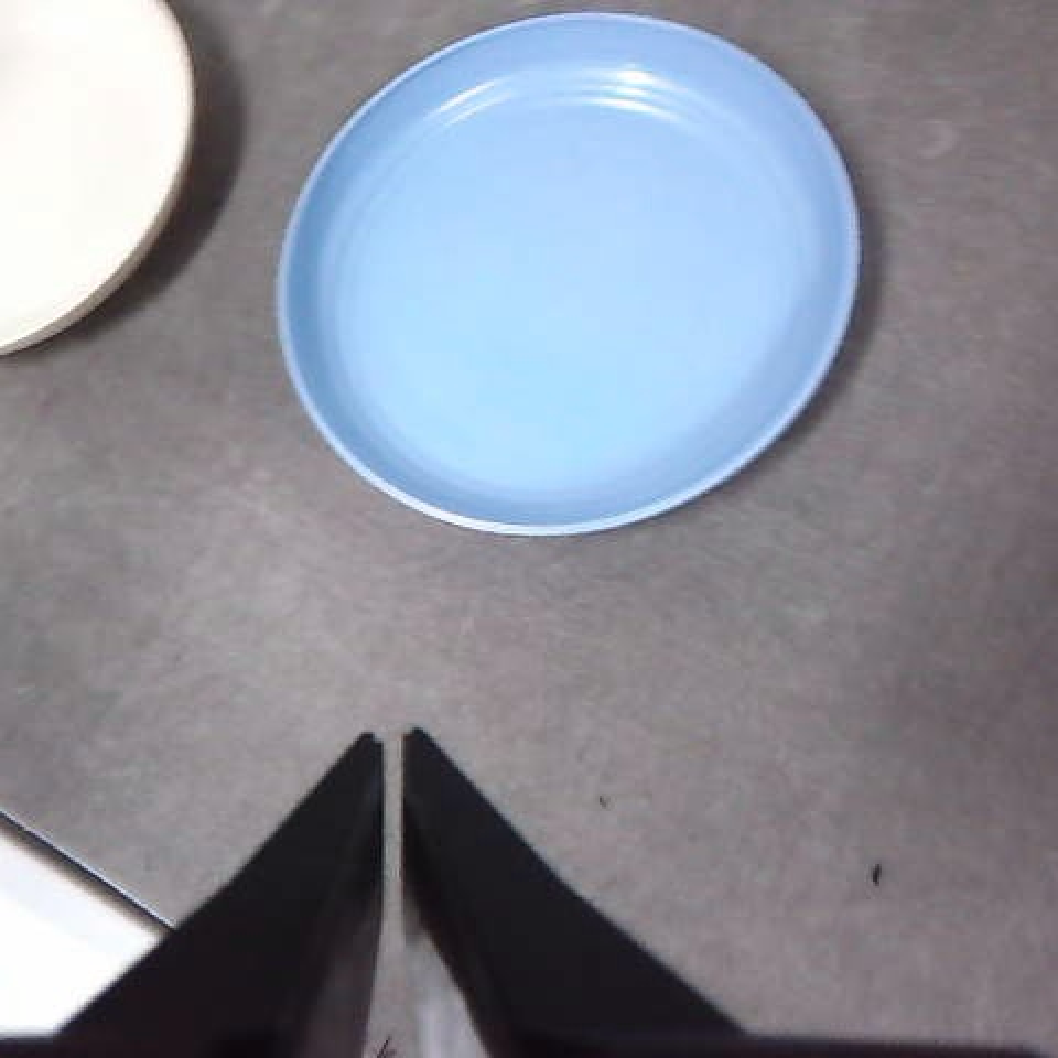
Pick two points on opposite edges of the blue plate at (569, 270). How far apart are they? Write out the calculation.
Actual size ≈ 20.1 cm
Edges: (278, 274), (858, 274)
Size in pixels = 858 - 278 = 580 px
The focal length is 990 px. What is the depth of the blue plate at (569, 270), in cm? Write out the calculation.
Distance = focal length · actual size / size in pixels = 990 · 20.1 / 580 = 34.3 cm
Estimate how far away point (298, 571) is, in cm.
37.1
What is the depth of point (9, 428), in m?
0.421
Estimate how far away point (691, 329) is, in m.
0.353
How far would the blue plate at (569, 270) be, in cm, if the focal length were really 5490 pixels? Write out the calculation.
Distance = focal length · actual size / size in pixels = 5490 · 20.1 / 580 = 190.3 cm
